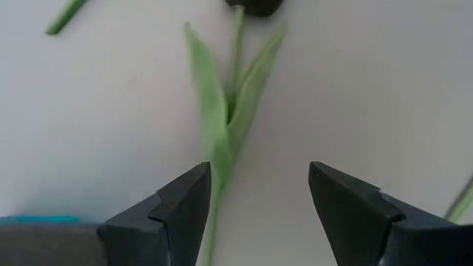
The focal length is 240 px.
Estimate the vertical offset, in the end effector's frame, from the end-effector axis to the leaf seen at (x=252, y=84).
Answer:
Up 4 cm.
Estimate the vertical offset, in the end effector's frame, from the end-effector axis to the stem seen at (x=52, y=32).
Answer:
Up 6 cm.
